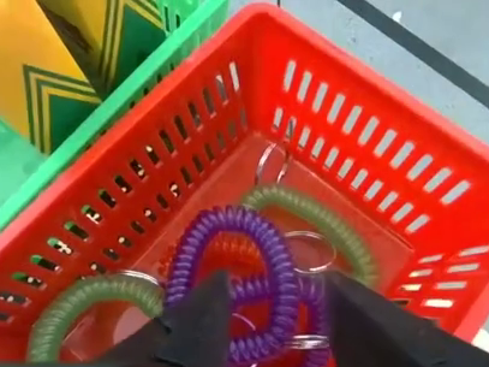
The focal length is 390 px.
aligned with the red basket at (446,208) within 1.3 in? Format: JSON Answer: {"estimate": false}
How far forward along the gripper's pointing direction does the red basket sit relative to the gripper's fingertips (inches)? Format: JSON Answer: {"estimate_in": 1.2}
